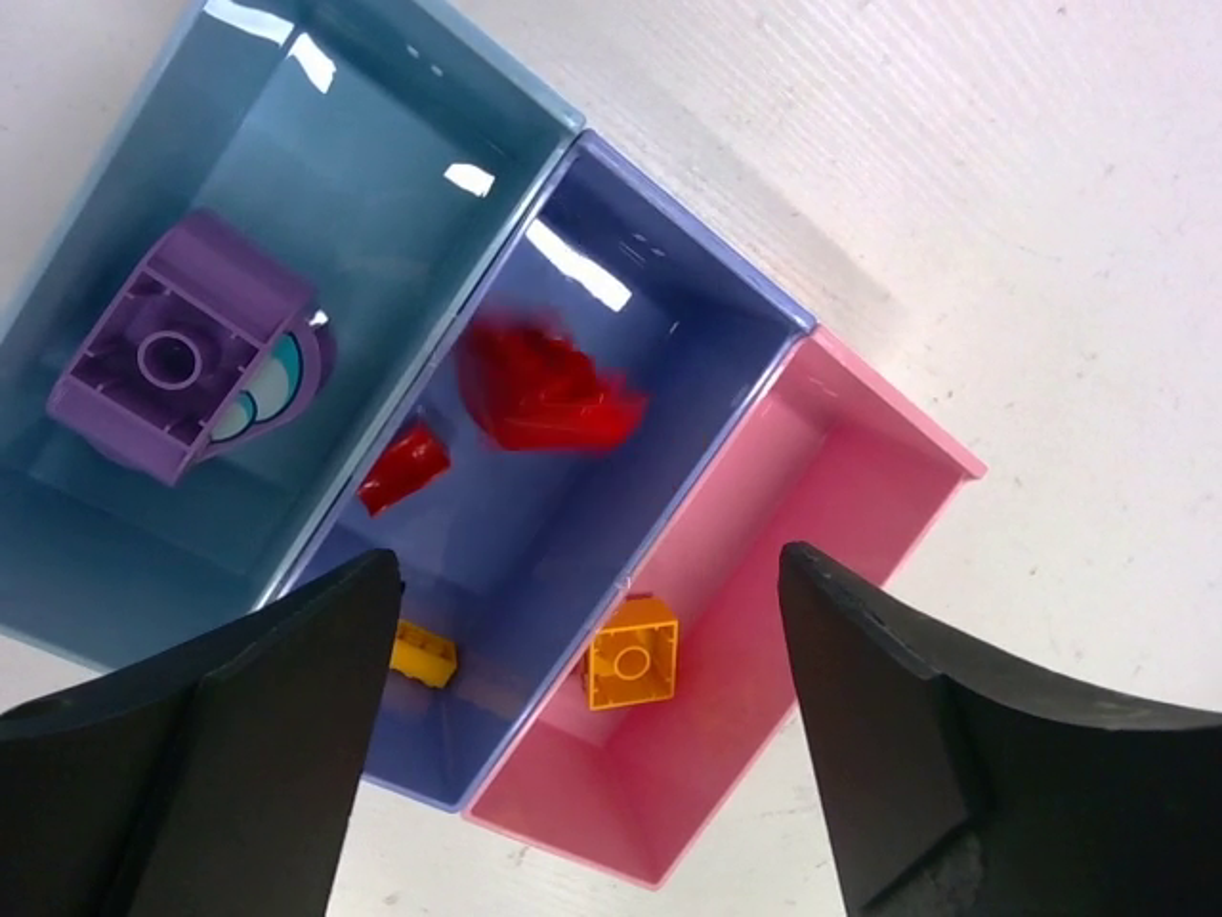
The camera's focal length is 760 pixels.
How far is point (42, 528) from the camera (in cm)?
20.0
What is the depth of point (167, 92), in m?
0.148
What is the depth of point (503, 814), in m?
0.218
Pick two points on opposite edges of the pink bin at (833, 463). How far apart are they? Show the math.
True size ≈ 16.4 cm
Edges: (547, 849), (900, 395)
Size in pixels = sqrt((900 - 547)^2 + (849 - 395)^2) = 575 px
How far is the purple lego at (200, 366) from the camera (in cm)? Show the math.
True size ≈ 5.9 cm
Edges: (129, 465), (276, 262)
Size in pixels = sqrt((276 - 129)^2 + (465 - 262)^2) = 251 px
Distance = focal length * true size / size in pixels = 760 * 5.9 / 251 = 17.9 cm
